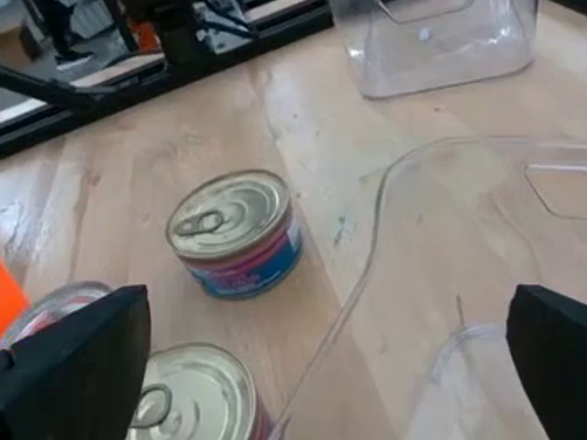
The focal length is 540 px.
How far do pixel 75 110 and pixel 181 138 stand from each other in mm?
189

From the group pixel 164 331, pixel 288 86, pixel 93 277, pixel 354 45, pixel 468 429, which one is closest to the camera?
pixel 468 429

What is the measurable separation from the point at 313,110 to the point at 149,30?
273 millimetres

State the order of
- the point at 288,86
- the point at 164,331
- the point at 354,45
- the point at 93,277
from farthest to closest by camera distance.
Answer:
the point at 288,86 → the point at 354,45 → the point at 93,277 → the point at 164,331

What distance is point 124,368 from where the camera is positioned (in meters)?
0.091

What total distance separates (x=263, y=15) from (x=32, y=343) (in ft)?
2.353

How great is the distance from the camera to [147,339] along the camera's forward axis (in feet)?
0.339

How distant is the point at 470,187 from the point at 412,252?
0.219ft

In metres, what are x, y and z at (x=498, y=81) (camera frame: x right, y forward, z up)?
(0.168, 0.444, 0.114)

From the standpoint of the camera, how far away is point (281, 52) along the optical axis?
63.8 centimetres

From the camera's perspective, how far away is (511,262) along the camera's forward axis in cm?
30.0

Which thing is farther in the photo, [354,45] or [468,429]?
[354,45]

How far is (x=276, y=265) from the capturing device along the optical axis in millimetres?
333

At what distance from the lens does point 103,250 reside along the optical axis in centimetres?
43.0

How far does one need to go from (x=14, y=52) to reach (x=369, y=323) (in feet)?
13.524

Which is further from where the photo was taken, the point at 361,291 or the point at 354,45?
the point at 354,45

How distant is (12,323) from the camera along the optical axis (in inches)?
13.22

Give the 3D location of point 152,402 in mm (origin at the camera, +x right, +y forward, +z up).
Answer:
(-66, 247, -85)

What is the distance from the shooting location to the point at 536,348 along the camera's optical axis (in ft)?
0.317

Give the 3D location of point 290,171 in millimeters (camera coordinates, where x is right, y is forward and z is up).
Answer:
(-3, 437, 40)

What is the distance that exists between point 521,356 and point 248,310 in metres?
0.242

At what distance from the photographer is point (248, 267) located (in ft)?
1.060

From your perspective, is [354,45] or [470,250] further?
[354,45]
